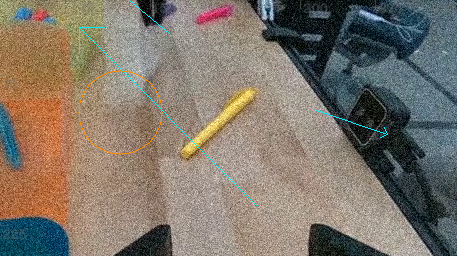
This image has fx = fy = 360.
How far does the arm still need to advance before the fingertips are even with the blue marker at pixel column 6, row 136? 7.3 inches
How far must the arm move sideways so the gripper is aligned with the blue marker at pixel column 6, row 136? 7.0 inches to the left
